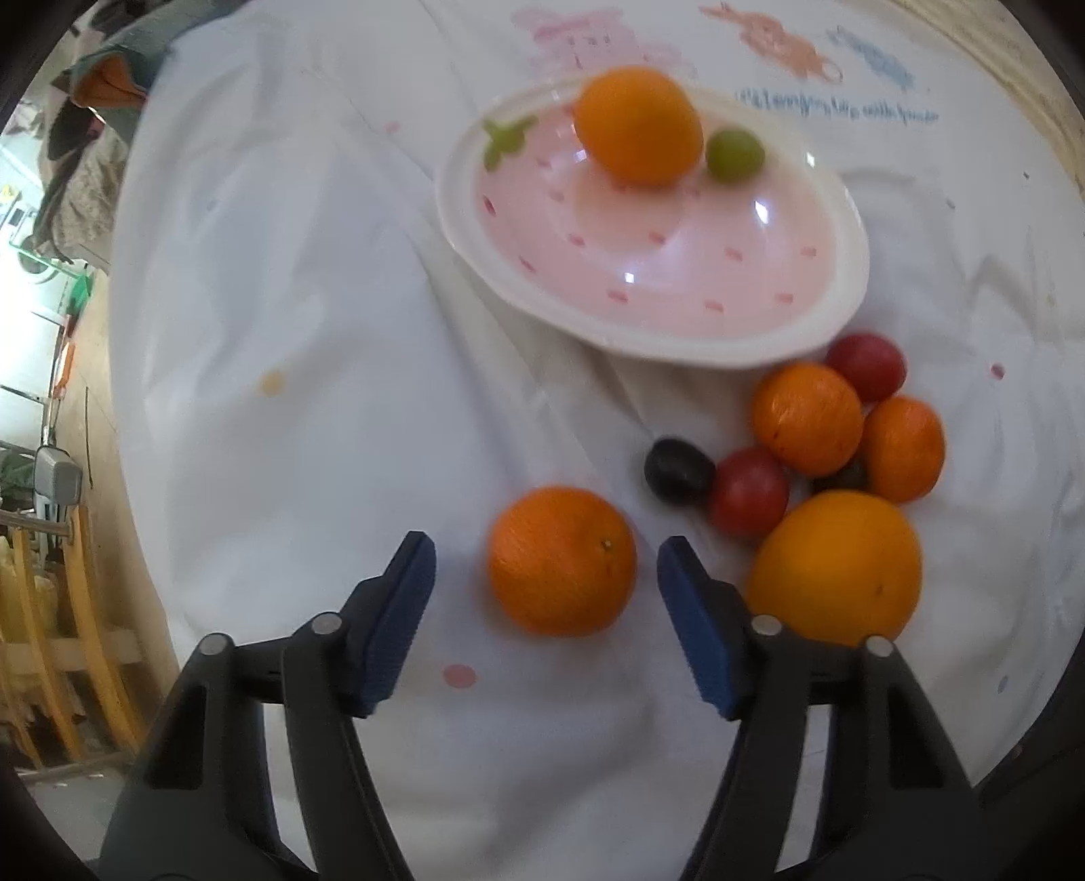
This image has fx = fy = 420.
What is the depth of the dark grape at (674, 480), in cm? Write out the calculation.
Actual span ≈ 2.1 cm
Endpoints: (664, 502), (693, 444)
Span in the image = √((693 − 664)² + (502 − 444)²) = 65 px
Distance = focal length × actual span / span in the image = 420 × 2.1 / 65 = 13.6 cm
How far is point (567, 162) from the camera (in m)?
0.18
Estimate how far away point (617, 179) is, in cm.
17.5
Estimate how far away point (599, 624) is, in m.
0.11
